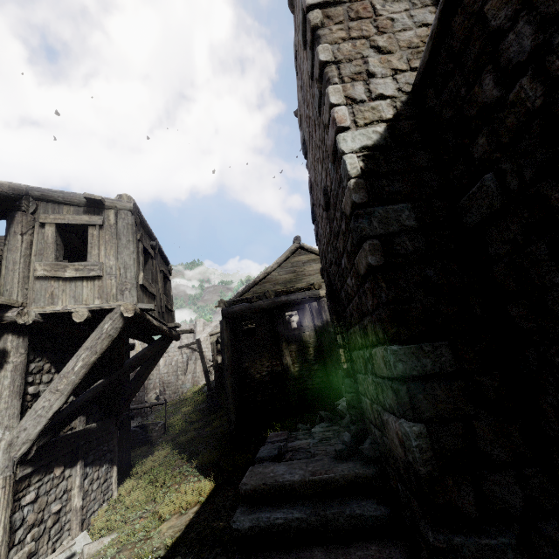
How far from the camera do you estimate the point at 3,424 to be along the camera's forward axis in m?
5.12

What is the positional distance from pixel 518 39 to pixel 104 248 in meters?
7.55

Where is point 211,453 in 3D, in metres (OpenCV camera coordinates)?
(-2.58, 6.65, 10.67)

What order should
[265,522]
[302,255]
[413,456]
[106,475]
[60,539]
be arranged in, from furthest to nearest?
[302,255] → [106,475] → [60,539] → [265,522] → [413,456]

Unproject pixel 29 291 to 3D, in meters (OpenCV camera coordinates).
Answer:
(-5.41, 0.25, 6.04)

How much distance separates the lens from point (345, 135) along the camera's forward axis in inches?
150

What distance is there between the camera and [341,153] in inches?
149

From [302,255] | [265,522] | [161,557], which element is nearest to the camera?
[265,522]

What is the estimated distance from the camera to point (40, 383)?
626 centimetres

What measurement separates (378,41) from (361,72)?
0.68 m

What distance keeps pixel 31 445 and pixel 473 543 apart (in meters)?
7.06

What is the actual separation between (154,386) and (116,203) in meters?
30.9

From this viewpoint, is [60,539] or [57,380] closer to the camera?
[57,380]

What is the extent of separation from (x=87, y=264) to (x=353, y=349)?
615cm

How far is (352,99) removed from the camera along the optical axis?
158 inches

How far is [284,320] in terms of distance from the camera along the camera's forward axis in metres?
14.6

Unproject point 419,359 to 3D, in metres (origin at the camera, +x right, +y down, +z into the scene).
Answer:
(1.45, 0.82, 2.88)

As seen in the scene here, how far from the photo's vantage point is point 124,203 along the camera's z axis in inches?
275

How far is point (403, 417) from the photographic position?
301 cm

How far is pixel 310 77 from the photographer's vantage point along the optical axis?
5328 mm

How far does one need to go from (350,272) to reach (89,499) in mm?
9226

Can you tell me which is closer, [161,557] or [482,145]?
[482,145]

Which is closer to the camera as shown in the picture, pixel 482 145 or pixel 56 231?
pixel 482 145
